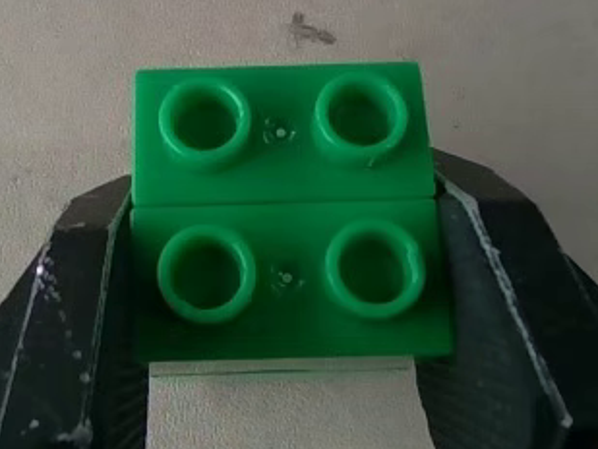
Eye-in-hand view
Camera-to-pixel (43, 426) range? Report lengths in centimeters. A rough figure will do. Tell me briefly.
Roughly 6 cm from the viewpoint.
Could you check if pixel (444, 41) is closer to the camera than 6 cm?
No.
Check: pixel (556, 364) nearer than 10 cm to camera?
Yes.
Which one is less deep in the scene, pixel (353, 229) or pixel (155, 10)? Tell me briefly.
Pixel (353, 229) is closest.
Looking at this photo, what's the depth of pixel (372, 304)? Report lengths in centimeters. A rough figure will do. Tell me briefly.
The camera is 8 cm from pixel (372, 304).
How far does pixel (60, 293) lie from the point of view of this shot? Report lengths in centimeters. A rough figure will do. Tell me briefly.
About 7 cm.
